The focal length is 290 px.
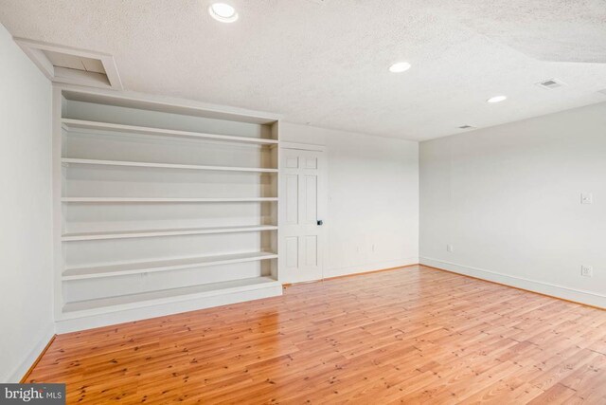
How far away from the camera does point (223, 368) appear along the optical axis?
230 centimetres

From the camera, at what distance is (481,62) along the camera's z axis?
7.97 feet

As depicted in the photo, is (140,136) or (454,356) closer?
(454,356)

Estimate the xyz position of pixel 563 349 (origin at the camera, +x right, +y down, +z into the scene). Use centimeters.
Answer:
(231, 130, 258)

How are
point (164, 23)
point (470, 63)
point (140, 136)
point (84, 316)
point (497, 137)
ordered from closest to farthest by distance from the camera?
1. point (164, 23)
2. point (470, 63)
3. point (84, 316)
4. point (140, 136)
5. point (497, 137)

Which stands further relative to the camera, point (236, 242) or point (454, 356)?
point (236, 242)

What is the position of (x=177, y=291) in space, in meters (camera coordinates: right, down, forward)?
(-1.52, 1.08, 3.54)

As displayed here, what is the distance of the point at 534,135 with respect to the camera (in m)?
4.18

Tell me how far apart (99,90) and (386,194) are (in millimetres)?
4550

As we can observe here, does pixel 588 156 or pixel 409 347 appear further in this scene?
pixel 588 156

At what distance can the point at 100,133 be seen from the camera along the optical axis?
328 centimetres

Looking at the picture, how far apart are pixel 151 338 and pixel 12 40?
2.60 meters

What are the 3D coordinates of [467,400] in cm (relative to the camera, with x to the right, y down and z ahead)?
(108, 130, 192)

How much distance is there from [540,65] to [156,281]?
14.7 feet

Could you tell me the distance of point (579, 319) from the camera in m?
3.25

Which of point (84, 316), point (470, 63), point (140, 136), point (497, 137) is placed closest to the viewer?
point (470, 63)

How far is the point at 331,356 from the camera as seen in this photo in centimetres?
247

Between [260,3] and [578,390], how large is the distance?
330 centimetres

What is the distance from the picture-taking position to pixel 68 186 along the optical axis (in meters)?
3.16

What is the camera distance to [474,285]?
4.48 m

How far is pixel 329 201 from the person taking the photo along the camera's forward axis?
4.89 m

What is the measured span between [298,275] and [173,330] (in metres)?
2.07

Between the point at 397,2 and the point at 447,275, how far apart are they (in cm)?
461
